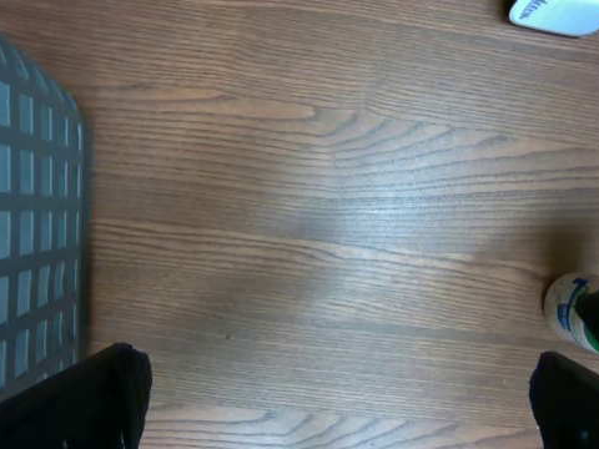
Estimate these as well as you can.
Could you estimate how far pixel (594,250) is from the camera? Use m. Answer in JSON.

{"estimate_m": 0.372}

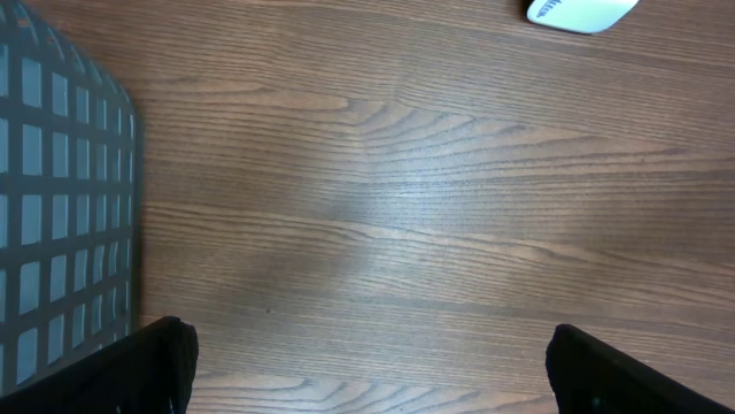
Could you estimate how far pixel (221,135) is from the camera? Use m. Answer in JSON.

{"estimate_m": 0.360}

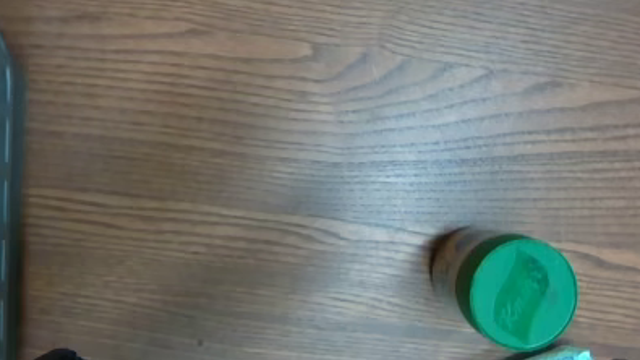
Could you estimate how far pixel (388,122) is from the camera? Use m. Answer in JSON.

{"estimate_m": 0.377}

